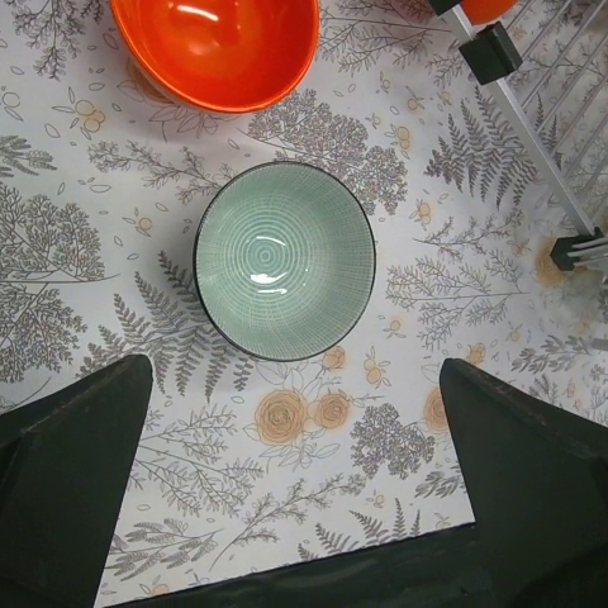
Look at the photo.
From the tips of the fingers, how far forward along the approach axis is the red-orange bowl at (226, 56) (cm)? Round it.
21 cm
Is the pointing axis of your fingers within 4.5 cm of the lime green bowl at (285, 256)? Return a boolean.
False
I need the approach-axis distance from the fingertips to the lime green bowl at (285, 256). (Unit: cm) Round it.
15 cm
Estimate the left/right move needed to align the gripper with the red-orange bowl at (226, 56). (Unit: cm) Round it.
Left by 4 cm
